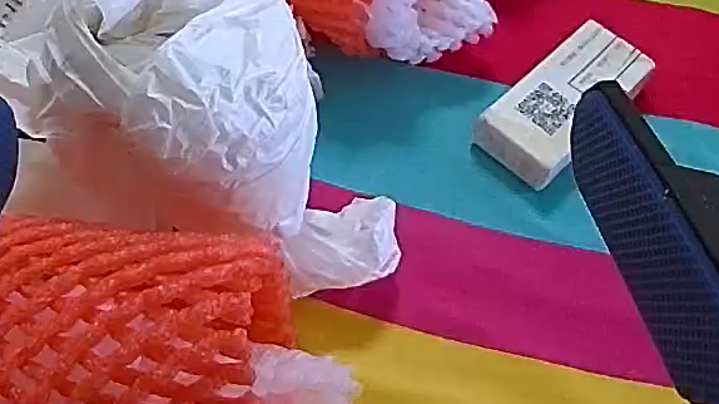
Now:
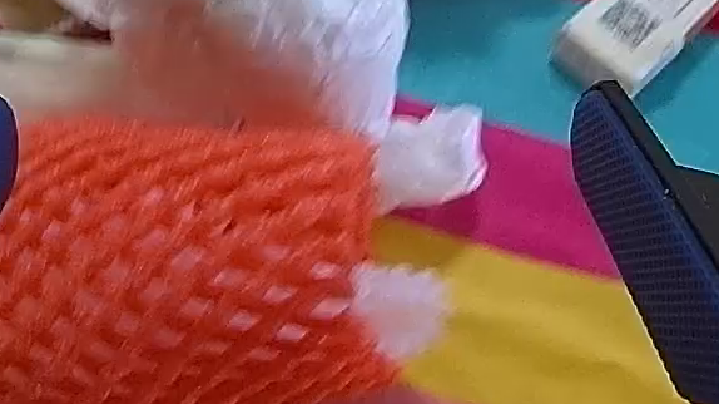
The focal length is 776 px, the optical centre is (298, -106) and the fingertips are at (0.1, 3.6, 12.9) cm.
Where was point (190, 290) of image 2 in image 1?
[109, 375]
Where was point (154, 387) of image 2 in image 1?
out of view
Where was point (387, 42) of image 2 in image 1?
[294, 146]
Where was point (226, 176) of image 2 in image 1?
[138, 276]
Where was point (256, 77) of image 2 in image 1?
[170, 183]
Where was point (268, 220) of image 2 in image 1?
[174, 316]
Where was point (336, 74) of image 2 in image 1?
[243, 181]
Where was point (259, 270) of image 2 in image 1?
[168, 358]
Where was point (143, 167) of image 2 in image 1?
[68, 266]
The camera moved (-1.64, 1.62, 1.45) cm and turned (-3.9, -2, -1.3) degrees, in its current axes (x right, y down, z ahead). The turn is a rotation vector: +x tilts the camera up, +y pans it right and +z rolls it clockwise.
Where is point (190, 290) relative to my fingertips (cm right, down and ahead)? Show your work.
In image 1: (109, 375)
Lens distortion: too large to triangulate
Depth ≈ 12.0 cm
Right of the camera ≈ -1.8 cm
Down from the camera ≈ 6.8 cm
From the fingertips = (right, down, depth) - fingertips = (-1.8, 6.8, 12.0) - (0.1, 3.6, 12.9) = (-1.9, 3.2, -0.9) cm
Is that point where the fingertips would close? no
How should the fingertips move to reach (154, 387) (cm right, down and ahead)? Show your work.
In image 1: out of view, so can't triangulate
Depth ≈ 11.9 cm
Right of the camera ≈ -2.6 cm
Down from the camera ≈ 9.0 cm
From the fingertips = (right, down, depth) - fingertips = (-2.6, 9.0, 11.9) - (0.1, 3.6, 12.9) = (-2.7, 5.4, -1.0) cm
Is that point where the fingertips would close? no
